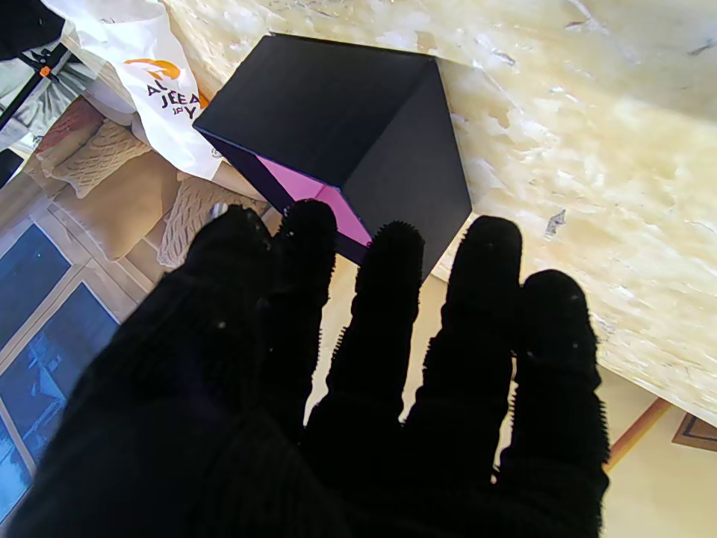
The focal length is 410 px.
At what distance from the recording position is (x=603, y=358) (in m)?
0.387

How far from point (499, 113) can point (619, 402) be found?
359 mm

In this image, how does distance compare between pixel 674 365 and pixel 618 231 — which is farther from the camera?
pixel 674 365

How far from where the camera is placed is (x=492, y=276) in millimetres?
117

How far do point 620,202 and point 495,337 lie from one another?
0.130 metres

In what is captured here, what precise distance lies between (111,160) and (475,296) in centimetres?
93.8

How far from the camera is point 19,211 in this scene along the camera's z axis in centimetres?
87.2

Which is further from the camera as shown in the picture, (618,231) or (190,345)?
(618,231)

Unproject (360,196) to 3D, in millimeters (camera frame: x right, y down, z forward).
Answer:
(0, -33, 187)

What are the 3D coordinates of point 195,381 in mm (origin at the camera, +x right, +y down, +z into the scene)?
(-26, 18, 62)

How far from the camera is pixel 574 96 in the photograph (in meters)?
0.166

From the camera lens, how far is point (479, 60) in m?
0.177

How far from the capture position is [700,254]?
7.85 inches

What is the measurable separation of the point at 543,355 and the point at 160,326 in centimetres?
9.1

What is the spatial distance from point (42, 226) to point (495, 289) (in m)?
1.011

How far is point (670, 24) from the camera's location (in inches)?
4.90

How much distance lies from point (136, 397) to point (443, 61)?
0.187 metres

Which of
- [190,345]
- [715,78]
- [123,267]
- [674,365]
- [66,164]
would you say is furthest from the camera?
[66,164]

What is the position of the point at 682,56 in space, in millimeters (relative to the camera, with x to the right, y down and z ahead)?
(95, -63, 130)

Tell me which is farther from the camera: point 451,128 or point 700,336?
point 700,336

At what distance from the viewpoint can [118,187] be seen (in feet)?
2.571

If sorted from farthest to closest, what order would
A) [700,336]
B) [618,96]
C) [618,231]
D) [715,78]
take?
1. [700,336]
2. [618,231]
3. [618,96]
4. [715,78]

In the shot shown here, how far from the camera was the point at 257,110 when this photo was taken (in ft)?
0.723
